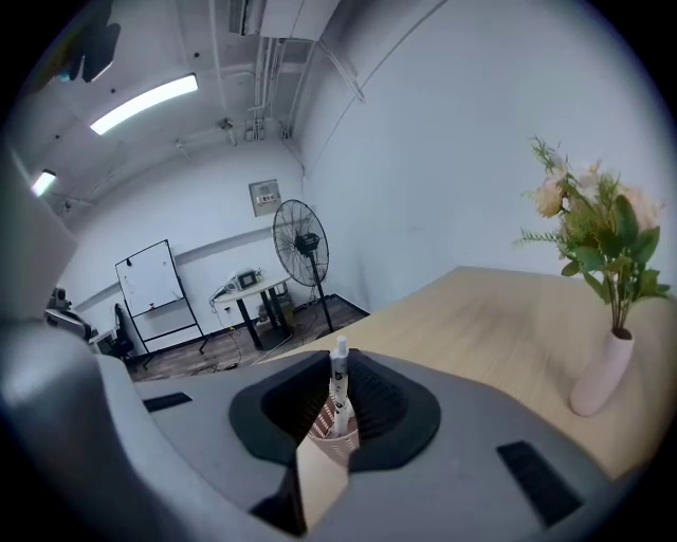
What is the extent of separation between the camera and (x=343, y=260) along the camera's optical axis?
2.076 metres

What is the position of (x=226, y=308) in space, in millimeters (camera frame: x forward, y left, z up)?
(2231, 1811, -621)

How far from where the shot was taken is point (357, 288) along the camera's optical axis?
197.0 centimetres

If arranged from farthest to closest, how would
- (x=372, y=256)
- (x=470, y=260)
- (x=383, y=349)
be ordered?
(x=372, y=256)
(x=470, y=260)
(x=383, y=349)

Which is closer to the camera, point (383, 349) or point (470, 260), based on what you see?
point (383, 349)

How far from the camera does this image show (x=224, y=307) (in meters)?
2.216

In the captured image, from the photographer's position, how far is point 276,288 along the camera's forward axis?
2.459 metres

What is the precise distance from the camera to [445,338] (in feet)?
1.016

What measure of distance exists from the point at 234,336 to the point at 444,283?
273.9cm

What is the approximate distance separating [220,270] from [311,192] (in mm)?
1867

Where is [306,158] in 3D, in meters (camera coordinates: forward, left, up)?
(2.166, 0.516, 1.737)

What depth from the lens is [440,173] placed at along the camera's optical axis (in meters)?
0.670

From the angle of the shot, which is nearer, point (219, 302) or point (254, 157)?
point (219, 302)

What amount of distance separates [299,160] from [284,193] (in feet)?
2.147

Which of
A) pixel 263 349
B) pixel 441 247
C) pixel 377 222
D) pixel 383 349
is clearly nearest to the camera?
pixel 383 349

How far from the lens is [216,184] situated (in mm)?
1941

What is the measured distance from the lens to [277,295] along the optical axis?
7.917 feet

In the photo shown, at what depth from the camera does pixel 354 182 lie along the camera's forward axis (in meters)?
1.349

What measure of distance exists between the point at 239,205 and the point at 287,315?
183.6 cm

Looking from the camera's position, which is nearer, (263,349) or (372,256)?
(372,256)

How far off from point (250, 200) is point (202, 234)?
0.896 m

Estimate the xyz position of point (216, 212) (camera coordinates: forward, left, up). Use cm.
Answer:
(199.7, 186.5, 87.6)

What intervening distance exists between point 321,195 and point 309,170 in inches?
21.42
